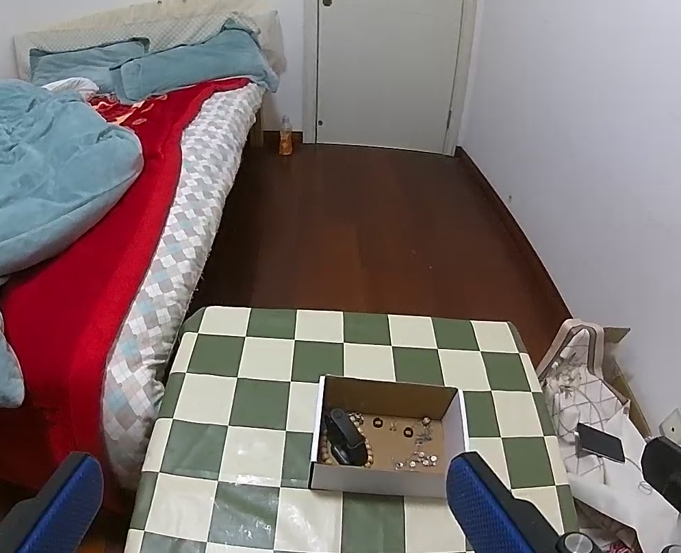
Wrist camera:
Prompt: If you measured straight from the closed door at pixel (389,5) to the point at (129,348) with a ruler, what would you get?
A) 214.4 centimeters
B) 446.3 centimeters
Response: A)

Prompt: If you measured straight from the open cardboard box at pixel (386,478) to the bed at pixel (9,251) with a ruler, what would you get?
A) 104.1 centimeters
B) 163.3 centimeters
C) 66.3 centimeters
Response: C)

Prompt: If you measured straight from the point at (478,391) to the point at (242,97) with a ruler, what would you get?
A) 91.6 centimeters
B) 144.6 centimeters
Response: B)

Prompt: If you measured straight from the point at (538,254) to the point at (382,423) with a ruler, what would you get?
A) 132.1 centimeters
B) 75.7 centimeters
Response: A)

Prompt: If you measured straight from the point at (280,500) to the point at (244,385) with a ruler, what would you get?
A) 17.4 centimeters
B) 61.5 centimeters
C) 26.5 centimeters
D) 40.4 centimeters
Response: A)

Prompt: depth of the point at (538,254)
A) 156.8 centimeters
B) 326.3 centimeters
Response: A)

